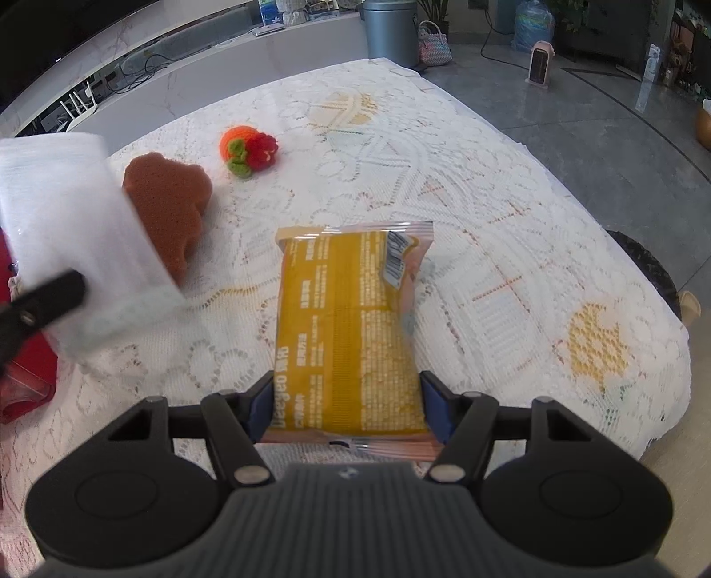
Suppose a pointer is wrongly resting on the yellow snack packet seen at (351, 320) instead of the brown sponge. To fix it, should it slide right or left in the picture? Format: JSON
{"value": "left"}

If you pull the brown sponge toward the centre of the photo, on which side of it are you, right or left? Format: JSON
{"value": "right"}

